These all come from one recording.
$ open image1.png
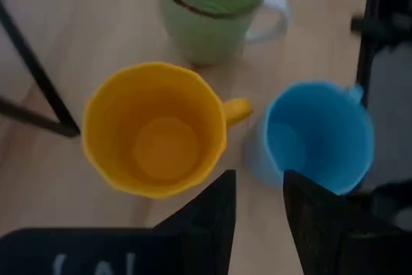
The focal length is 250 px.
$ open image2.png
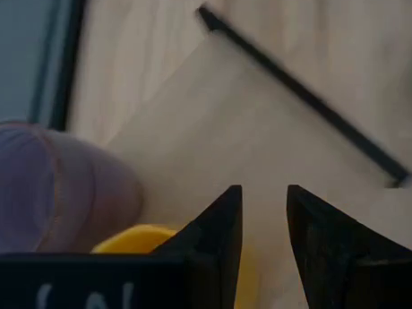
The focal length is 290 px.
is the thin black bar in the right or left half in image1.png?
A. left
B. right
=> A.
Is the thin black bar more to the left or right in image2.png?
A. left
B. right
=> B.
